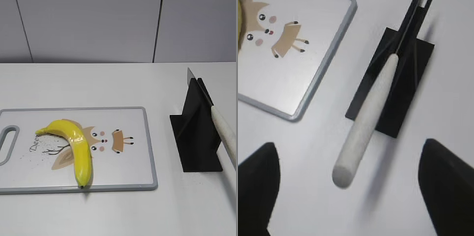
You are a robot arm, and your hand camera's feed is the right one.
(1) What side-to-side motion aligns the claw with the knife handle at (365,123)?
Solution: right: 1.4 centimeters
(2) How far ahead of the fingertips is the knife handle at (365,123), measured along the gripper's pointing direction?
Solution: approximately 9.1 centimeters
